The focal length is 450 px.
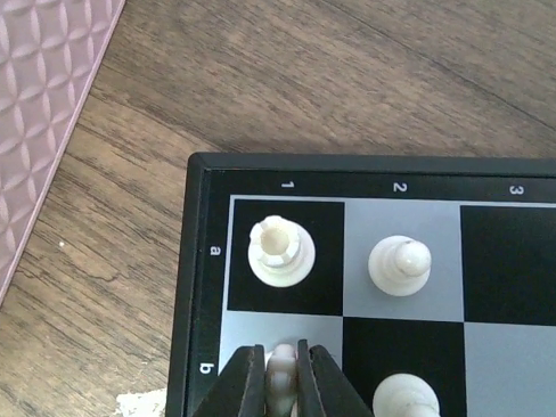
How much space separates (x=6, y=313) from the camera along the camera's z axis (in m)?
0.144

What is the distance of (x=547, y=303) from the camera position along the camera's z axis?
0.380ft

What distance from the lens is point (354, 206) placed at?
125mm

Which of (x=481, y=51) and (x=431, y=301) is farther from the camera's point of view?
(x=481, y=51)

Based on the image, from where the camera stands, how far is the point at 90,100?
0.517 ft

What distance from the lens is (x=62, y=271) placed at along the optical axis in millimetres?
145

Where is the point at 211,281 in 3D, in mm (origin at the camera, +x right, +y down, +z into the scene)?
(-19, 21, 124)

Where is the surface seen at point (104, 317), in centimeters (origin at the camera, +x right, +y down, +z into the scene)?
(-5.6, 3.5, 14.1)

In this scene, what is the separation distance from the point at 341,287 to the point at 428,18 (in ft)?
0.327

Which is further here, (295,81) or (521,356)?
(295,81)

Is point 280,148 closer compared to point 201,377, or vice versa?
point 201,377

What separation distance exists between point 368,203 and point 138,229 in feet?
0.246

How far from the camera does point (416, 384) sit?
0.110 meters

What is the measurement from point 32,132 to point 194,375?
0.289 feet

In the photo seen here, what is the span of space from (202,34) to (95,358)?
11.6cm

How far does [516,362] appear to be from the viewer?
4.45 inches

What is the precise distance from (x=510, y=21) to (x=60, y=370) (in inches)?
7.40

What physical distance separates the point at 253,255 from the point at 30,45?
0.288 feet

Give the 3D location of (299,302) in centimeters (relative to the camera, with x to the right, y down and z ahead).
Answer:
(0.6, 2.6, 12.1)

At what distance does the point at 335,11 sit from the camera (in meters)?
0.158

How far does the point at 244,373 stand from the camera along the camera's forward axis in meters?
0.078
